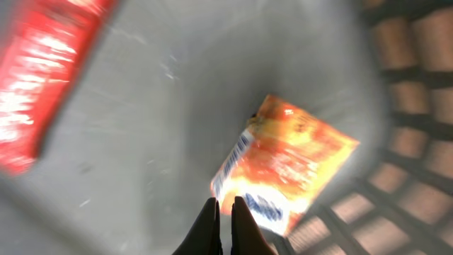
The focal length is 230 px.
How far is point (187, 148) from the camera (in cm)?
14.6
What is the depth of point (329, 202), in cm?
16.0
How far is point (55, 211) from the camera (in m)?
0.15
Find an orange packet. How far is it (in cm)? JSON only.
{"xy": [290, 170], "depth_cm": 12.5}
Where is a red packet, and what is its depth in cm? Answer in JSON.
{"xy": [42, 78], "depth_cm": 11.4}
